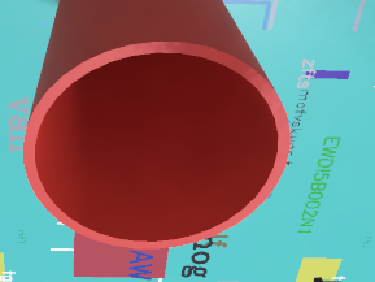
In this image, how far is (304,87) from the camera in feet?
1.008

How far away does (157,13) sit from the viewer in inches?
7.00

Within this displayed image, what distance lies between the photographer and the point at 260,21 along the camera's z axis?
0.285m

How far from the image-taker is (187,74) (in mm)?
248

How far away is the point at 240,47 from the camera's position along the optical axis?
0.180 metres
